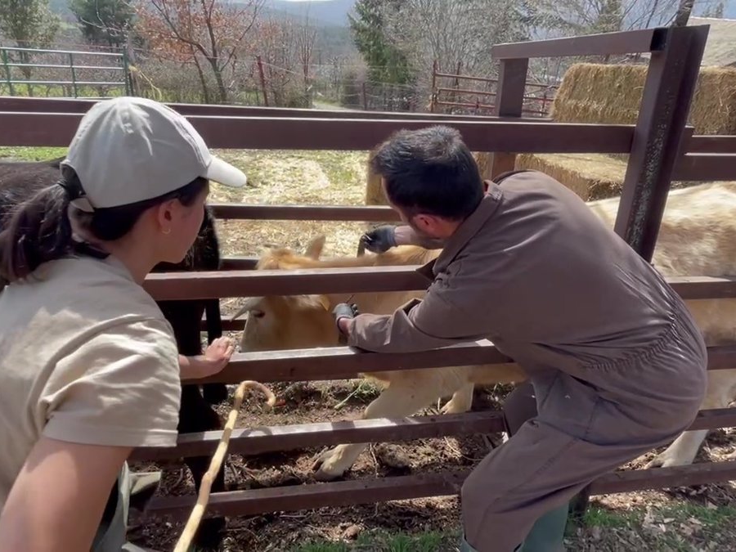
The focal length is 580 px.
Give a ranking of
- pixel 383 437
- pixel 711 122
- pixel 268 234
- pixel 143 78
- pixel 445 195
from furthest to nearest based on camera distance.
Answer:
1. pixel 143 78
2. pixel 711 122
3. pixel 268 234
4. pixel 383 437
5. pixel 445 195

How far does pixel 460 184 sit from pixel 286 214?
8.14 ft

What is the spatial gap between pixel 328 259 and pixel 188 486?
1.60 meters

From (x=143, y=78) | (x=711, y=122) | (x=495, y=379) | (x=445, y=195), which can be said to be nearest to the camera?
(x=445, y=195)

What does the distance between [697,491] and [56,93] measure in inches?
929

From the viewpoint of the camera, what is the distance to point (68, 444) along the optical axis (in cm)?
102

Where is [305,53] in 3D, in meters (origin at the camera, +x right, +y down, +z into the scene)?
(-2.94, -10.39, 27.03)

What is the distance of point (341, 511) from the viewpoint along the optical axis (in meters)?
3.23

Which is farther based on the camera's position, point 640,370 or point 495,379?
point 495,379

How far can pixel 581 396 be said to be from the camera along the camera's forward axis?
7.00 feet

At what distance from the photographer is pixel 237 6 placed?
1047 inches

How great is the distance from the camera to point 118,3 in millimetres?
32532

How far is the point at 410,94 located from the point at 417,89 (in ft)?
4.24

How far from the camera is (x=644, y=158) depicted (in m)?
2.51

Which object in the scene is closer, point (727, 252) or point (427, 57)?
point (727, 252)

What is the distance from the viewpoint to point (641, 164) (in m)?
2.52

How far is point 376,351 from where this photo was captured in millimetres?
2445

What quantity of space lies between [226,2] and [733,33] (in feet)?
72.6

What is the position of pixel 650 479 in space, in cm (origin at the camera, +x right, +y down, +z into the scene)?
(150, 108, 315)

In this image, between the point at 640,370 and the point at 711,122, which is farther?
the point at 711,122

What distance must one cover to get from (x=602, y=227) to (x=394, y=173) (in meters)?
0.79

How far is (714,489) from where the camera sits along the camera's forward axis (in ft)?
12.1

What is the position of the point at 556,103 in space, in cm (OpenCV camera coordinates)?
(415, -381, 1301)
